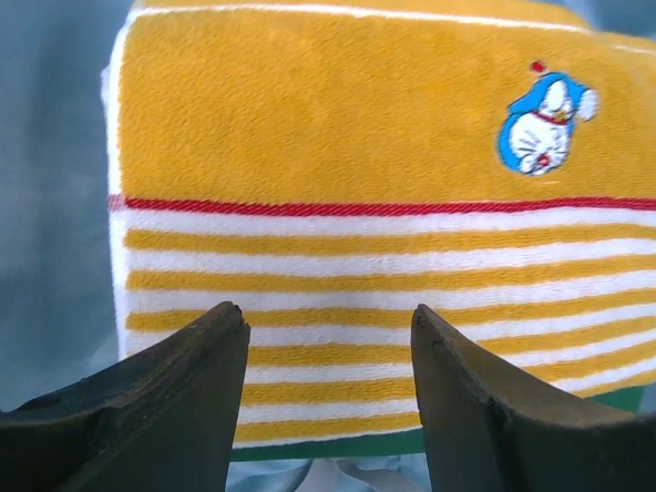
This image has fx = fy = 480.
### The spot at pixel column 573, row 305 is how far from the spot at pixel column 410, row 23 (cm)? Round it. Answer in JSON.
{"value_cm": 14}

### How far is the spot at pixel column 444, row 231 from the spot at pixel column 403, row 239 (cm)? Round it. Answer in JSON.
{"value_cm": 2}

### Give the depth of the spot at pixel column 403, row 239 relative to the camera. (in cm) Round it. Answer in JSON.
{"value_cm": 20}

### Measure the straight-line distance from the spot at pixel column 515, row 185 to the spot at pixel column 376, row 259. (in cm) Round it. Answer in JSON.
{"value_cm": 7}

### I'd like the distance from the camera to the spot at pixel column 440, row 166. (in cm) Round it. Answer in JSON.
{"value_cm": 20}

### I want to know how far the spot at pixel column 515, row 185 is from the camera. (in cm) Round it. Answer in JSON.
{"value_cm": 20}

